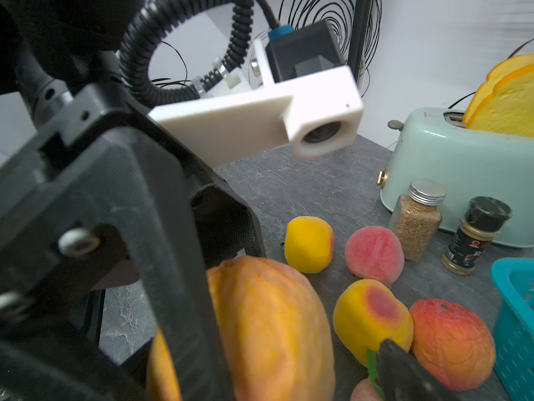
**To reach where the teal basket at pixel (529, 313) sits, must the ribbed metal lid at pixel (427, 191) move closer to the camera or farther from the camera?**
Closer.

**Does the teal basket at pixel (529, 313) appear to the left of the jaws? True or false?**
False.

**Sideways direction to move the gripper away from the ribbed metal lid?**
Left.

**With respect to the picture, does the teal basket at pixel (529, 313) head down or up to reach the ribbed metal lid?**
Up.

